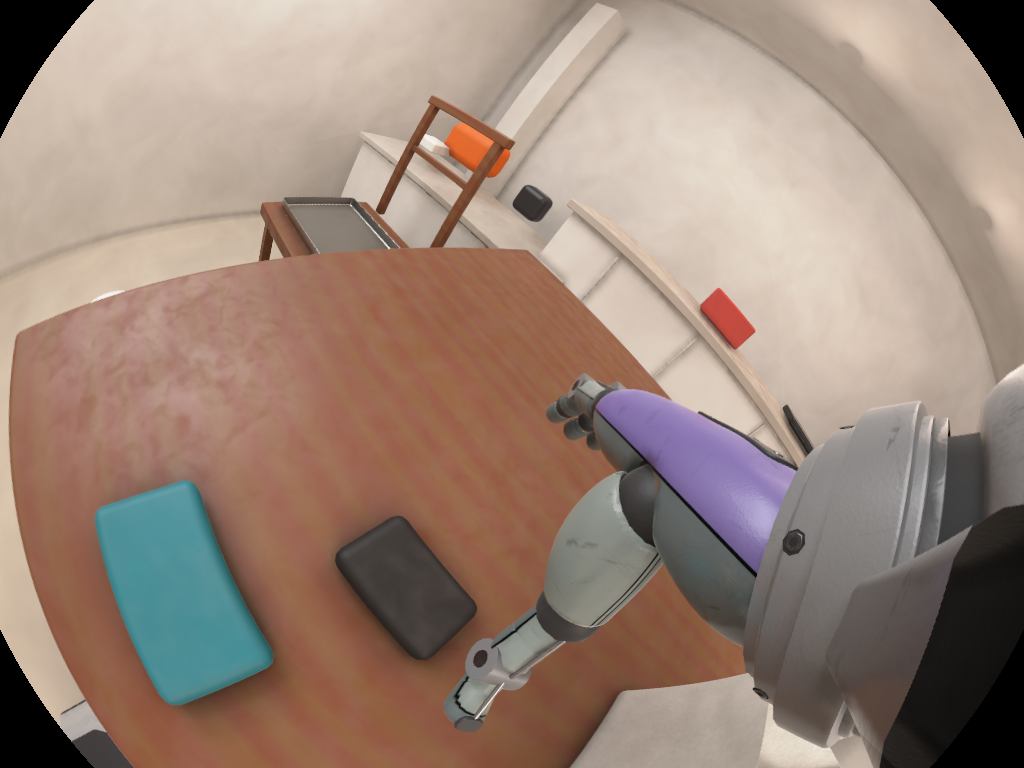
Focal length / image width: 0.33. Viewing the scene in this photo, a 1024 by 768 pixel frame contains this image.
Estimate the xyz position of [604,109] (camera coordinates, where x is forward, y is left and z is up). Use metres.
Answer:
(1.659, -0.599, 1.776)

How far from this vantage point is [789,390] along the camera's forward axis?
1627 mm

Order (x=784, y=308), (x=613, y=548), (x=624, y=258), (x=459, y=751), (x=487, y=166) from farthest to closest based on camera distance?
(x=784, y=308)
(x=624, y=258)
(x=487, y=166)
(x=459, y=751)
(x=613, y=548)

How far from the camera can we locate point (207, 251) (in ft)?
3.612

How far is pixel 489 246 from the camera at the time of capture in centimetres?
115.0

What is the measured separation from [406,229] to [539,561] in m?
1.427

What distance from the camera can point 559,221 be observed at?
2103 millimetres

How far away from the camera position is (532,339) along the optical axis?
2.202 ft

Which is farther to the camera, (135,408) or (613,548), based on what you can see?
(135,408)

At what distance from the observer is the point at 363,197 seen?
56.91 inches

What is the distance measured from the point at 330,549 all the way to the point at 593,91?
2.598 metres

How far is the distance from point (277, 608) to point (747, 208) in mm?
2325

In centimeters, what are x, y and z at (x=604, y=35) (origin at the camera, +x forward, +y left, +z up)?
(129.7, -58.5, 220.4)

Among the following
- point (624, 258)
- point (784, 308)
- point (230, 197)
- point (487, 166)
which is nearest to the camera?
point (487, 166)

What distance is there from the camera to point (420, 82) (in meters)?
1.470

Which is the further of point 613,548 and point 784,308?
point 784,308

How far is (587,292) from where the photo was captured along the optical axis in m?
1.233

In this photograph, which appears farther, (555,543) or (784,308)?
(784,308)

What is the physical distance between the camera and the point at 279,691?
139mm

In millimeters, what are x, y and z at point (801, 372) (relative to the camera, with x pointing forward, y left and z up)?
(1555, -1757, 70)

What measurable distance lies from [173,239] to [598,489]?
6.780 feet

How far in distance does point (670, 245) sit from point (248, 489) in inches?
85.26

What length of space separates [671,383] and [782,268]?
3.954 feet
